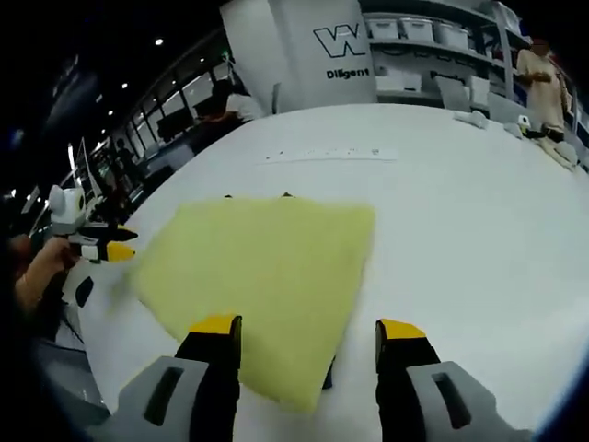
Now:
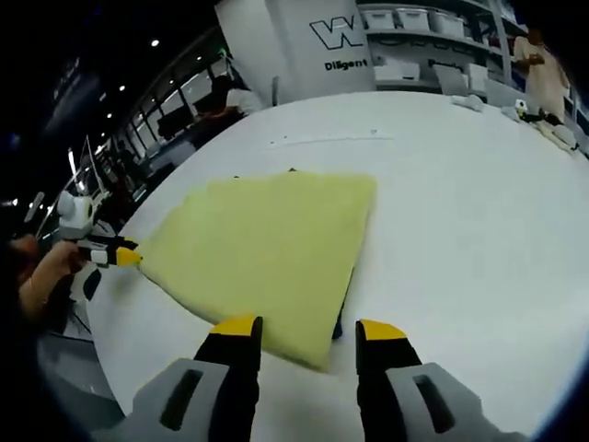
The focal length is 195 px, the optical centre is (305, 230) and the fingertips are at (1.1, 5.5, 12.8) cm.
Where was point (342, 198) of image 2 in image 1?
[338, 232]
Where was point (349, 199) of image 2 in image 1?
[346, 230]
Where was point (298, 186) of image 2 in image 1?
[293, 212]
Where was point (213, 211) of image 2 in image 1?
[204, 233]
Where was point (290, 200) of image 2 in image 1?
[283, 230]
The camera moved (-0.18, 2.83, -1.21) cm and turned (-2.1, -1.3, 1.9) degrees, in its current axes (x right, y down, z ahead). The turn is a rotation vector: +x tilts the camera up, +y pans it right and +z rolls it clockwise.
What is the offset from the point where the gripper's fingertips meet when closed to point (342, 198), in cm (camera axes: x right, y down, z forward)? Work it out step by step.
In image 1: (338, 232)
Lens distortion: small
Without the rotation = (338, 232) rotated by (2.1, 1.3, -1.9) degrees = (343, 224)
Parallax in y = 224 - 198 = 26 px
Pixels from centre = 224 - 230 = -6 px
Depth = (focal length * move down - pixels from centre * move ahead) / parallax = (195 * 2.83 - (-6) * (-1.21)) / 26 = (551.85 - 7.26) / 26 = 544.59 / 26 = 20.9 cm
Right of the camera = (x - centre x) * depth / focal length = (342 - 305) * 20.9 / 195 = 4.0 cm
Down from the camera = (y - centre y) * depth / focal length = (198 - 230) * 20.9 / 195 = -3.4 cm
Offset = (right, down, depth) - fingertips = (4.0, -3.4, 20.9) - (1.1, 5.5, 12.8) = (2.9, -8.9, 8.1) cm
Would the fingertips close on that exact spot? no
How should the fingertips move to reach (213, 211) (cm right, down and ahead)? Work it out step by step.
In image 1: (204, 233)
Lens distortion: too large to triangulate
Depth: about 27.5 cm
Right of the camera: about -14.1 cm
Down from the camera: about -3.0 cm
Offset = (right, down, depth) - fingertips = (-14.1, -3.0, 27.5) - (1.1, 5.5, 12.8) = (-15.2, -8.5, 14.7) cm
Would the fingertips close on that exact spot? no
